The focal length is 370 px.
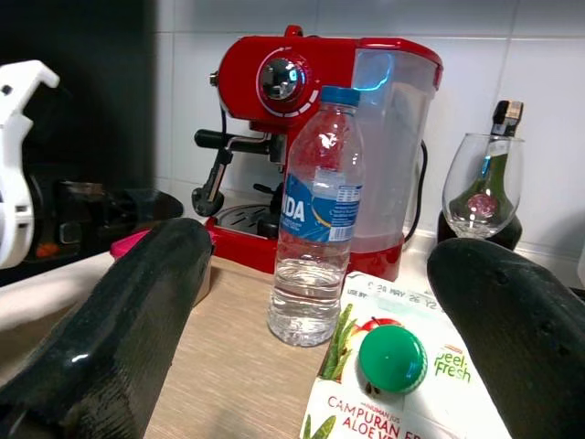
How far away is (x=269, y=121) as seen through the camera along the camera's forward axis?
427 mm

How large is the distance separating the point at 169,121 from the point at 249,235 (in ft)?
1.212

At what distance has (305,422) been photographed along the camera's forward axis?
170 millimetres

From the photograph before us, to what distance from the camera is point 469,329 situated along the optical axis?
8.6 cm

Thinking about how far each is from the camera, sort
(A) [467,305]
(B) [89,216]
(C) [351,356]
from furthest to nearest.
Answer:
1. (B) [89,216]
2. (C) [351,356]
3. (A) [467,305]

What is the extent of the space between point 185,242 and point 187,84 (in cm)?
67.4

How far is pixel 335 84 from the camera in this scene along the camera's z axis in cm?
38.9

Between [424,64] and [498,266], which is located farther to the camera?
[424,64]

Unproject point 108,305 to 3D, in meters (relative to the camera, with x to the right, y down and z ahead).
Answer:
(-0.030, 0.015, 0.062)

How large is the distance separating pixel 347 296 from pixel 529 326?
0.403 feet

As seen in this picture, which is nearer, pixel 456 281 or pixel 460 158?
pixel 456 281

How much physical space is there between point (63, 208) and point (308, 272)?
18.0 cm

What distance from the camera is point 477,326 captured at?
82mm

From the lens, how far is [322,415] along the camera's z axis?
16.6 centimetres

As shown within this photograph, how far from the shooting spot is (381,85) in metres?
0.381

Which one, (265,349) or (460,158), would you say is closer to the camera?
(265,349)

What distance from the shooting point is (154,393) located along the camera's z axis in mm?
72

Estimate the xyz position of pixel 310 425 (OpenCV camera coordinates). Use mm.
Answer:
(10, 94, 168)

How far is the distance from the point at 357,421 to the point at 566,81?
1.718 feet

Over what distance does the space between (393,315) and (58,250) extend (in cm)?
20.6

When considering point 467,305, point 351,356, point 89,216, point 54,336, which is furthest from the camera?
point 89,216

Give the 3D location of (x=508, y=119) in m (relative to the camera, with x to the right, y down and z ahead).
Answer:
(0.262, -0.118, 0.435)

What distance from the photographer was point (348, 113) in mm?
286
